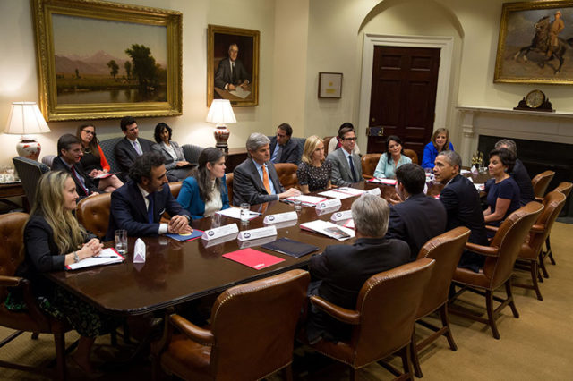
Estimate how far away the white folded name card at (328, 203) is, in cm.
401.2
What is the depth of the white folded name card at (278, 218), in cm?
363.3
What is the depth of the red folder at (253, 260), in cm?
286.9
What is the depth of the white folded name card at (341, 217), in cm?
372.5
